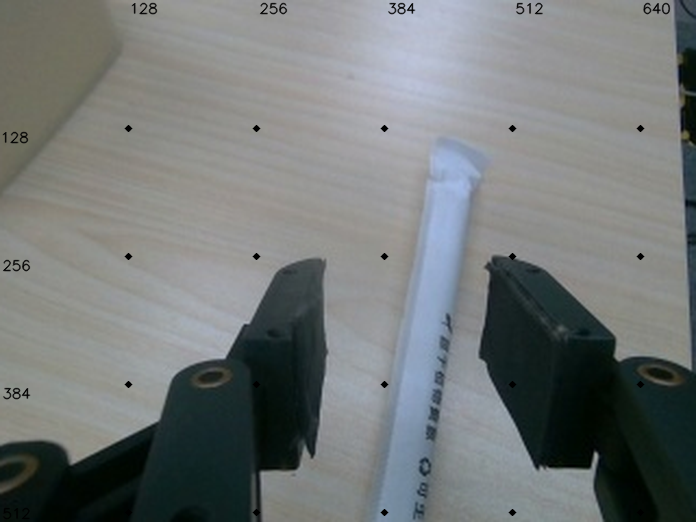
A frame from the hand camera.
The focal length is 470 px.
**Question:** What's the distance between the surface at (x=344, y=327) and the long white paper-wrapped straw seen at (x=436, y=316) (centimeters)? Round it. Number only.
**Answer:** 3

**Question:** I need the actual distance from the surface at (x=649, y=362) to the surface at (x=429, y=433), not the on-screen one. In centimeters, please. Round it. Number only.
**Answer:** 8

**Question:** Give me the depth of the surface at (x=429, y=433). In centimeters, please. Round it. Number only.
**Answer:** 14

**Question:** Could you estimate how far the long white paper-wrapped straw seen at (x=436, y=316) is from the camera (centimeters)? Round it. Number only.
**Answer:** 16

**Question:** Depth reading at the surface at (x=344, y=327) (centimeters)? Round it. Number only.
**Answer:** 17

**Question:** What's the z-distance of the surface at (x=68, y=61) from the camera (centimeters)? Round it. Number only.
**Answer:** 20

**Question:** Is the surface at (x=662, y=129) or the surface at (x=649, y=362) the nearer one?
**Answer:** surface at (x=649, y=362)

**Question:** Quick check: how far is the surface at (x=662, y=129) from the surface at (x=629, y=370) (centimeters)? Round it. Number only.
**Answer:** 20

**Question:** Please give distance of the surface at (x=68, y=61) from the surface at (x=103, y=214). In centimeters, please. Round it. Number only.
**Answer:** 7

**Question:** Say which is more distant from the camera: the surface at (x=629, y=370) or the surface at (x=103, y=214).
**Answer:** surface at (x=103, y=214)

